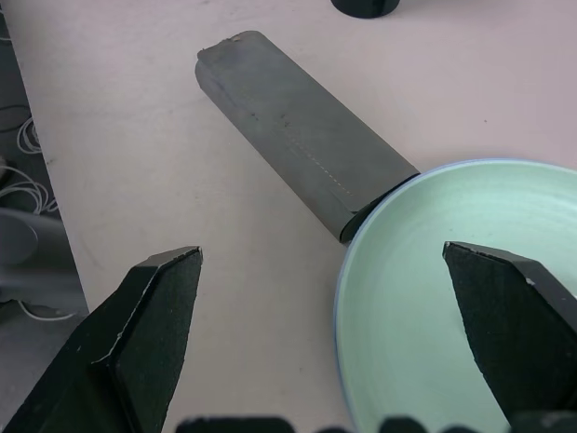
Distance of the spot at pixel column 406, row 318 relative to the spot at pixel column 169, row 220 in m? Reply in plain English.
=> approx 0.12m
Is the spot at pixel column 113, row 227 more than 0.42m from where the picture was taken?
=> no
How far is the spot at pixel column 141, row 224 from me, looking through this camera in m? Reply in plain English.
=> About 0.18m from the camera.
Report the depth value at the spot at pixel column 301, row 182. Report lengths in m. Reply in plain English.
=> 0.18m, roughly.
How far does the spot at pixel column 356, row 275 lie from the point of view of this shot in m? Reply in plain English.
=> Roughly 0.15m from the viewpoint.
Next, the distance between the spot at pixel column 301, row 182 and the spot at pixel column 576, row 236. Report lengths in m. Reply in plain English.
=> Roughly 0.13m in a straight line.
